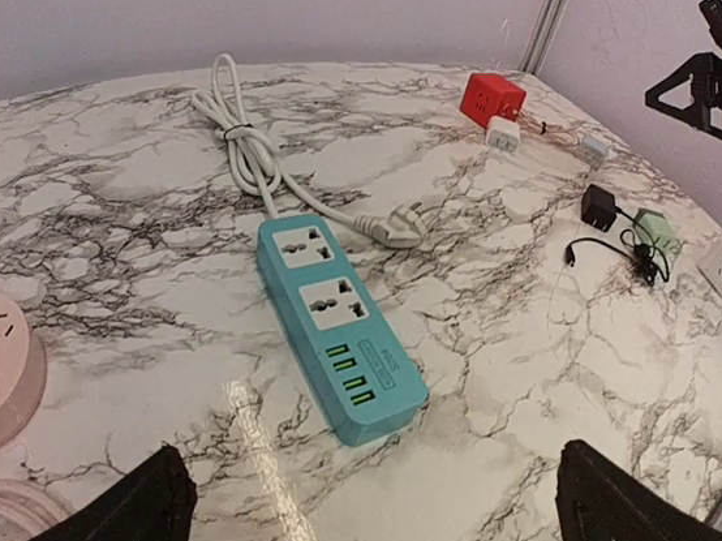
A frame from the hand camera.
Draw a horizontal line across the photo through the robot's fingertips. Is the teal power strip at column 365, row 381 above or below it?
above

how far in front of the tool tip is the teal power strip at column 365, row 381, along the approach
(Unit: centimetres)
~11.4 cm

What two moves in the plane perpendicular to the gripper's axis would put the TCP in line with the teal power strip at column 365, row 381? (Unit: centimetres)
left: 0.3 cm; down: 7.3 cm

